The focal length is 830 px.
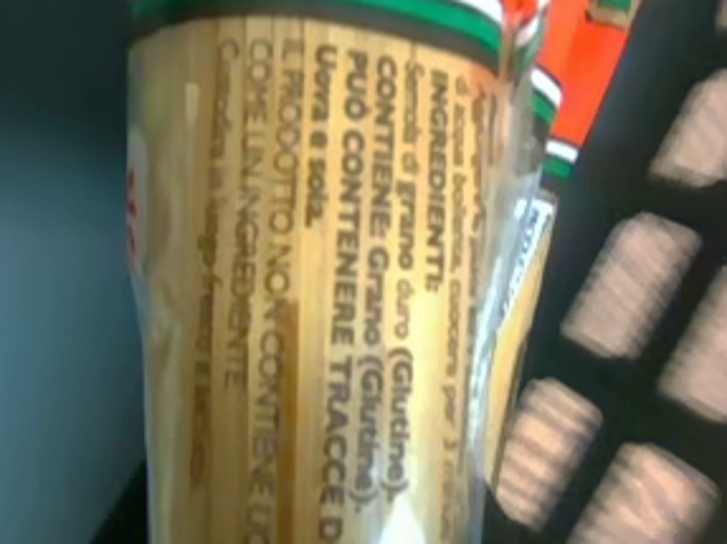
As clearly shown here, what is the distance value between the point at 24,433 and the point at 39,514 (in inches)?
0.65

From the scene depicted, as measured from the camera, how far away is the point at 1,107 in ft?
0.39

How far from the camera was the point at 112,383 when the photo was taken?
14.0cm

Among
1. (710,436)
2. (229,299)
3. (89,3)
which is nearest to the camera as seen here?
(229,299)

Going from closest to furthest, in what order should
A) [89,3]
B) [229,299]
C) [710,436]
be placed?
[229,299] → [89,3] → [710,436]

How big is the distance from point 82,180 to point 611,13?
0.267 ft

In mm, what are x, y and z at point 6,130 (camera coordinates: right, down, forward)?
(-54, -21, 119)

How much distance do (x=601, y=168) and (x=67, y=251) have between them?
0.10 meters

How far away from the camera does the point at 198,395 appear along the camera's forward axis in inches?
2.21

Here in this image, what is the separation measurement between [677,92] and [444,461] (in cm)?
12.3

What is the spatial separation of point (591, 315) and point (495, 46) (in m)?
0.11

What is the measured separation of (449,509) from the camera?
62 millimetres

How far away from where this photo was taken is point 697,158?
0.513 ft

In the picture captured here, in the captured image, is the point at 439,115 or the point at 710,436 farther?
the point at 710,436

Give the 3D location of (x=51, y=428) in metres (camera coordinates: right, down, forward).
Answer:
(-0.053, 0.027, 0.138)

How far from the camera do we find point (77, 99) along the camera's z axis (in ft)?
0.40

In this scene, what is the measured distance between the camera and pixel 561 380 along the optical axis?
165 millimetres

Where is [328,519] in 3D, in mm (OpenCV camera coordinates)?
(-3, 16, 56)

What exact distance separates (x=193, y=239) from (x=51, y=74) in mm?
77

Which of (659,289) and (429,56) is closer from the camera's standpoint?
(429,56)

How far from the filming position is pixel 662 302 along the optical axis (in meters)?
0.16

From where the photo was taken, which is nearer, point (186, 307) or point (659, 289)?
point (186, 307)

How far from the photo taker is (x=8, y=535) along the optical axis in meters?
0.14
